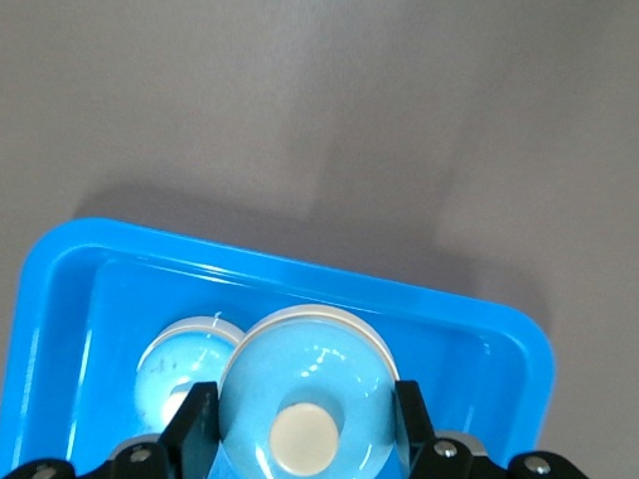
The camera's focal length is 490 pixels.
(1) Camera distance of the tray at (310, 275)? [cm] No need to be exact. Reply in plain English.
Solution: The depth is 23 cm.
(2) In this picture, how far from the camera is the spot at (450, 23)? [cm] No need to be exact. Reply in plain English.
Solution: Somewhere near 24 cm.
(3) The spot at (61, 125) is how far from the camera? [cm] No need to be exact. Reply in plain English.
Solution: Approximately 25 cm.
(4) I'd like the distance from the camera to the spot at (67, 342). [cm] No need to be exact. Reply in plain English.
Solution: 25 cm from the camera.
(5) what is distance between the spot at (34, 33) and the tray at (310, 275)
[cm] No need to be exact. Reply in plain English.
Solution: 18 cm
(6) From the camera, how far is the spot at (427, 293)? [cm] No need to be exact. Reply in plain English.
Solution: The depth is 23 cm.
